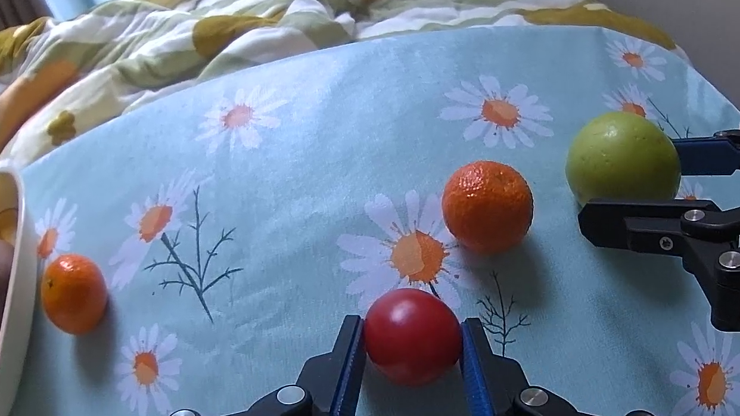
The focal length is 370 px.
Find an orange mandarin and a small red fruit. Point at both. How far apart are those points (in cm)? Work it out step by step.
Orange mandarin: at (487, 214), depth: about 12.9 cm
Small red fruit: at (413, 336), depth: about 10.9 cm
Offset across the image: about 4.7 cm
Depth offset = 12.9 - 10.9 = 2.0 cm
Total distance = sqrt(offset across the image^2 + depth offset^2) = sqrt(4.7^2 + 2.0^2) = 5.1 cm
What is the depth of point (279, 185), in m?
0.164
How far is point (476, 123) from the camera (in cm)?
18.6
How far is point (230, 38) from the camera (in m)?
0.484
